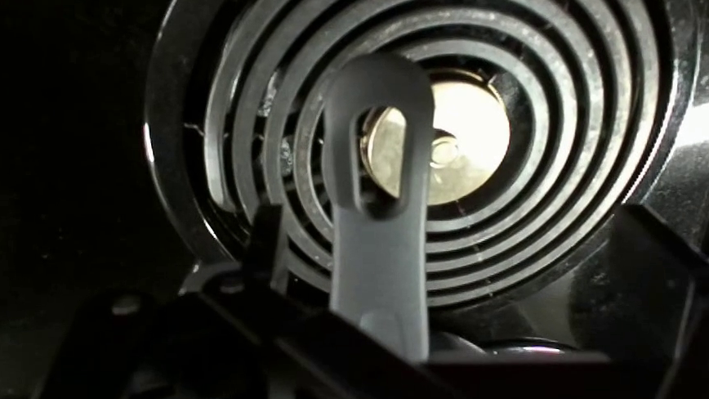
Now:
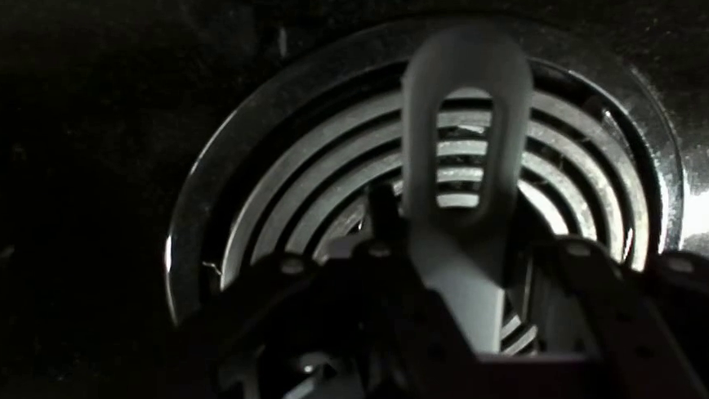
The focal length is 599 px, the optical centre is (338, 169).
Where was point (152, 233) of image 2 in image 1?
[128, 88]
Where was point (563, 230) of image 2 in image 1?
[569, 83]
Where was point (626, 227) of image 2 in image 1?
[635, 78]
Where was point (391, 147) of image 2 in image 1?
out of view
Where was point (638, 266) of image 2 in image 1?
[645, 123]
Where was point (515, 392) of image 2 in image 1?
on the gripper
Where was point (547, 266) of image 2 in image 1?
on the gripper
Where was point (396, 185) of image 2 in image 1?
[385, 31]
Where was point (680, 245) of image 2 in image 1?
[690, 103]
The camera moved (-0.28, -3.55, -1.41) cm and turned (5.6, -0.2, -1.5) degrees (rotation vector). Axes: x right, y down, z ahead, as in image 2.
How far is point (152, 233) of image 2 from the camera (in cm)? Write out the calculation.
In image 1: (128, 88)
Lens distortion: small
Corrected for the turn = (128, 88) rotated by (-5.6, 0.2, 1.5) degrees = (134, 142)
Disparity in y = 142 - 233 = -91 px
Pixels from centre = 142 - 169 = -27 px
Depth = (focal length * move down - pixels from centre * move ahead) / disparity = (599 * (-3.55) - (-27) * (-1.41)) / (-91) = (-2126.45 - 38.07) / (-91) = -2164.52 / (-91) = 23.8 cm
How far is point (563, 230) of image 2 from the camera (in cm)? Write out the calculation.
In image 1: (569, 83)
Lens distortion: small
Corrected for the turn = (569, 83) rotated by (-5.6, 0.2, 1.5) degrees = (571, 148)
Disparity in y = 148 - 230 = -82 px
Pixels from centre = 148 - 169 = -21 px
Depth = (focal length * move down - pixels from centre * move ahead) / disparity = (599 * (-3.55) - (-21) * (-1.41)) / (-82) = (-2126.45 - 29.61) / (-82) = -2156.06 / (-82) = 26.3 cm
